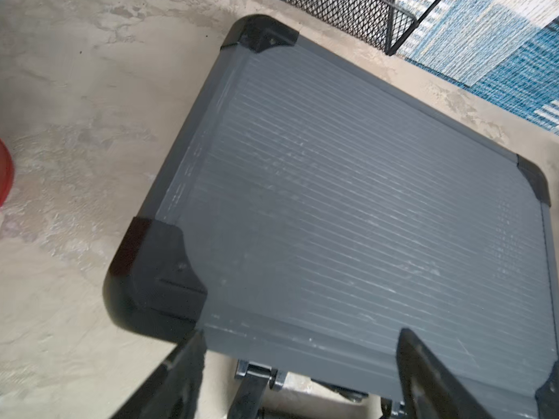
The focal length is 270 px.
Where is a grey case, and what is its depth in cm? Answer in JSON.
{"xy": [346, 224], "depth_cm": 17.0}
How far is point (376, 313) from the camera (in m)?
0.16
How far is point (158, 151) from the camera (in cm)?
24.5
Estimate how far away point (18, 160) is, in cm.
20.6
